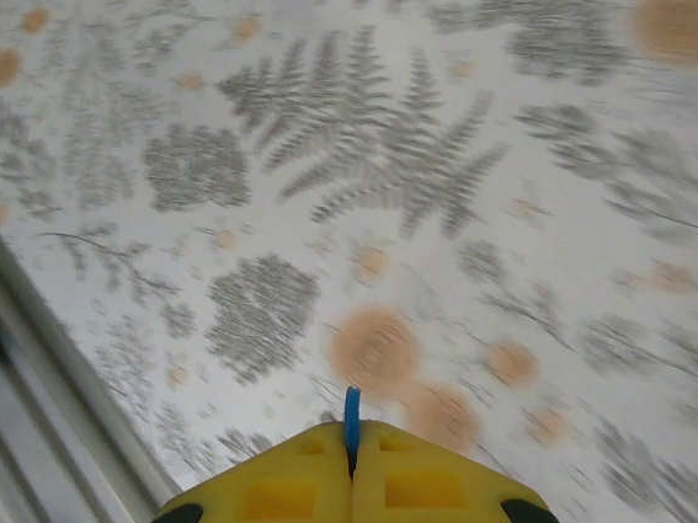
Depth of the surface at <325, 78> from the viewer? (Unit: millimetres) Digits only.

248

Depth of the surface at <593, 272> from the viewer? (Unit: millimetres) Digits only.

194

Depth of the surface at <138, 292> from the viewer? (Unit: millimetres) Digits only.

256

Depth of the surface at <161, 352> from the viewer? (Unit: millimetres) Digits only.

245

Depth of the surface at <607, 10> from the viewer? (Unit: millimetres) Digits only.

212

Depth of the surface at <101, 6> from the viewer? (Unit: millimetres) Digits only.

307

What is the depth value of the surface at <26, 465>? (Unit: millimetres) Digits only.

256

